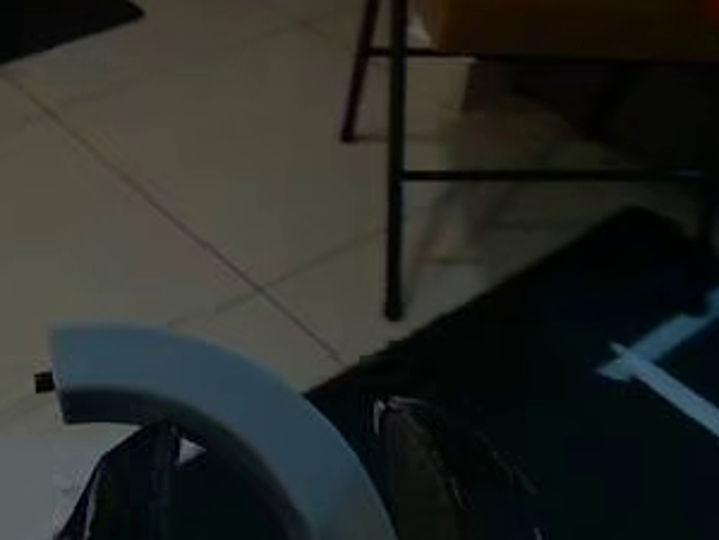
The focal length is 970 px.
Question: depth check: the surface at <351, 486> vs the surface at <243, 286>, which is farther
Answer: The surface at <243, 286>

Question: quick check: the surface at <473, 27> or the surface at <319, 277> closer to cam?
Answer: The surface at <473, 27>

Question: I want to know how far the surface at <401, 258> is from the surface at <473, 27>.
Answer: 1.5 ft

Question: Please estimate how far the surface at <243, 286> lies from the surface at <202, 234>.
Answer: 0.4 ft

